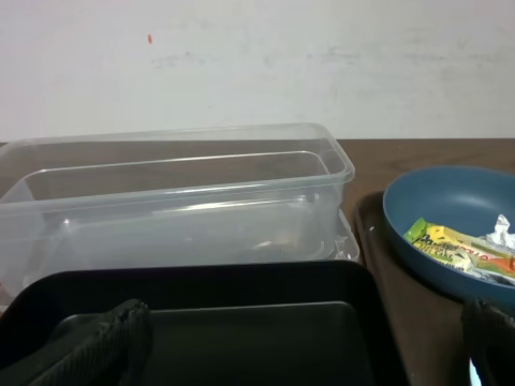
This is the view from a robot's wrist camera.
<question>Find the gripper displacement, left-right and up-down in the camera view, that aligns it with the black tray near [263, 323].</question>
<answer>Left 0.034 m, down 0.149 m</answer>
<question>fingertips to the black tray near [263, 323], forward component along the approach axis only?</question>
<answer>About 0.139 m</answer>
